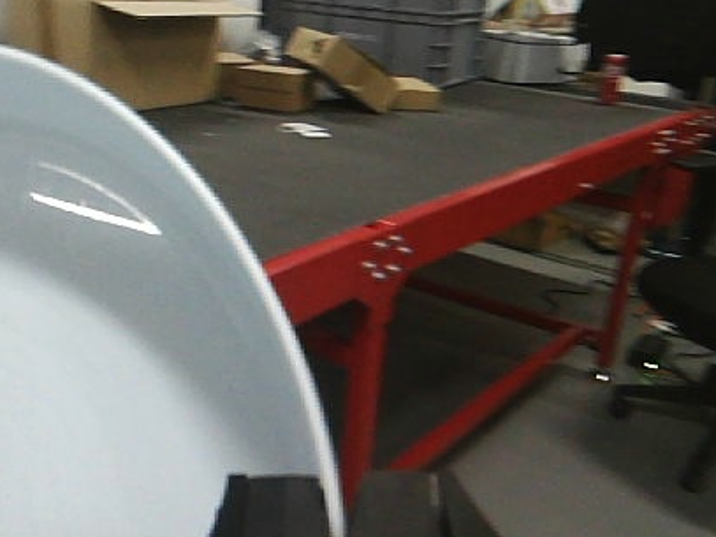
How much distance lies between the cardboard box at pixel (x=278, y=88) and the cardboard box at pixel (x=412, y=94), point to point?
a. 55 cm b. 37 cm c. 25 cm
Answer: b.
